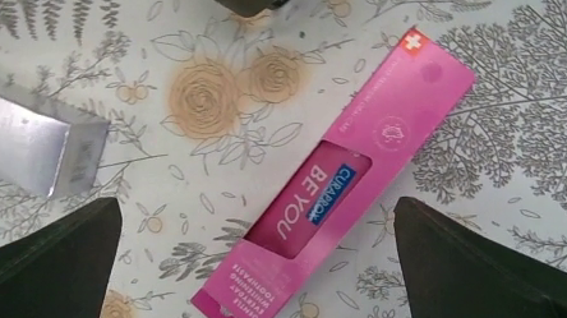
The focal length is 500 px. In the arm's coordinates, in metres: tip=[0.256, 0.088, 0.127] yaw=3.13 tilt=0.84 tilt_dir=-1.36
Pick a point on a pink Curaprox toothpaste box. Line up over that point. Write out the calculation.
Pink Curaprox toothpaste box: pixel (416, 86)
Where the gripper would land: (306, 175)
Offset right in the picture: about 0.050 m
Offset up in the picture: about 0.042 m
Picture right, in the arm's axes = (cos(yaw), sin(yaw)) = (cos(3.13), sin(3.13)) = (-1.000, 0.012)
Picture up, in the arm's axes = (-sin(yaw), cos(yaw)) = (-0.012, -1.000)
Move = offset right * picture right + offset up * picture up = 0.050 * (-1.000, 0.012) + 0.042 * (-0.012, -1.000) = (-0.051, -0.041) m
Target = tip + move = (0.256, 0.088) + (-0.051, -0.041) = (0.205, 0.047) m
Length of the move = sqrt((-0.051)^2 + (-0.041)^2) = 0.065 m
Lined up to begin with (within 0.02 m)? 0.065 >= 0.02, so no
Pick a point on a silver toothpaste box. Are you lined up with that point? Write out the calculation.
Silver toothpaste box: pixel (38, 143)
Where the gripper would land: (306, 175)
Offset right in the picture: about -0.136 m
Offset up in the picture: about 0.014 m
Picture right, in the arm's axes = (cos(yaw), sin(yaw)) = (cos(3.13), sin(3.13)) = (-1.000, 0.012)
Picture up, in the arm's axes = (-sin(yaw), cos(yaw)) = (-0.012, -1.000)
Move = offset right * picture right + offset up * picture up = -0.136 * (-1.000, 0.012) + 0.014 * (-0.012, -1.000) = (0.136, -0.016) m
Target = tip + move = (0.256, 0.088) + (0.136, -0.016) = (0.392, 0.072) m
Length of the move = sqrt(0.136^2 + (-0.016)^2) = 0.137 m
Lined up (within 0.02 m)? 0.137 >= 0.02, so no
